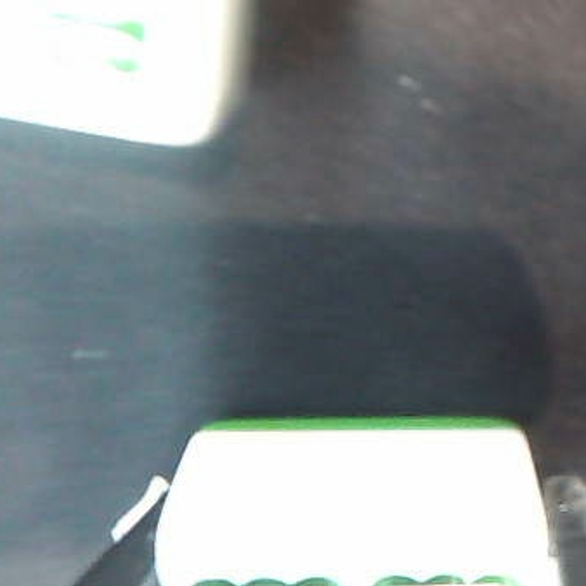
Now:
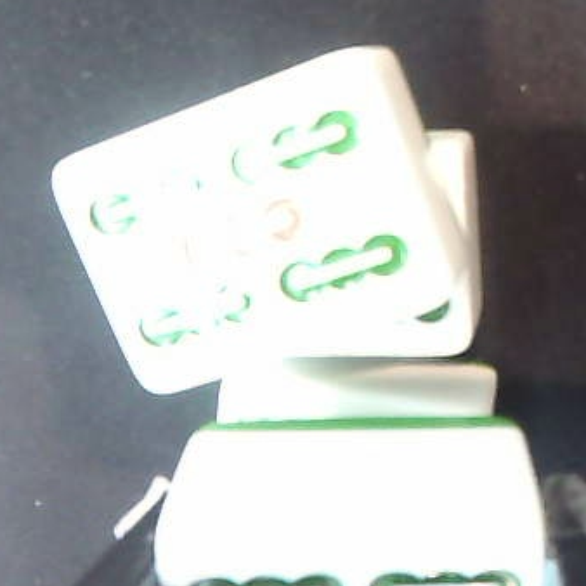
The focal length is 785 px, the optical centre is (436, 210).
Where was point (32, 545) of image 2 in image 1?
out of view
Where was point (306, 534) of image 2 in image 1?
moved
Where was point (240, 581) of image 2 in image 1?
moved
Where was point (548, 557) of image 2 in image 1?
on the gripper
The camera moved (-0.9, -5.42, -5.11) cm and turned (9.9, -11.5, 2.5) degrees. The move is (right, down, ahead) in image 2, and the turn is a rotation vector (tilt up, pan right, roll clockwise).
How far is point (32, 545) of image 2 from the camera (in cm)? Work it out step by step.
Same point in image 1: out of view, so can't triangulate
Estimated depth ≈ 16.8 cm
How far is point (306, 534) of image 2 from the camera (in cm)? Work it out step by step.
Same point in image 1: it moved, so can't triangulate
Estimated depth ≈ 9.1 cm
